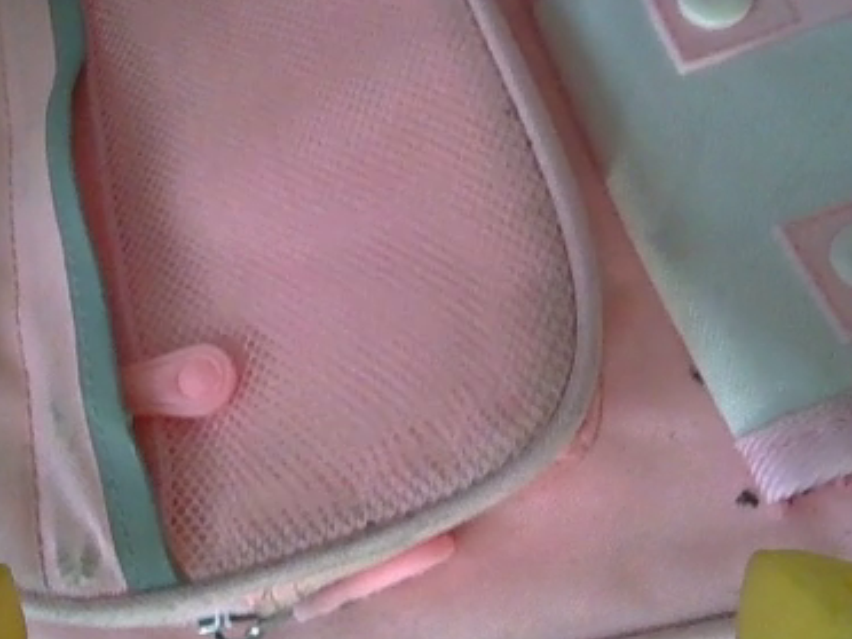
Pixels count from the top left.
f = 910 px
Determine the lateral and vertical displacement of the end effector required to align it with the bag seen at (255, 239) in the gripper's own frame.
2.1 centimetres to the left, then 0.0 centimetres up.
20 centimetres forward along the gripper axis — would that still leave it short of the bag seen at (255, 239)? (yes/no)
No.
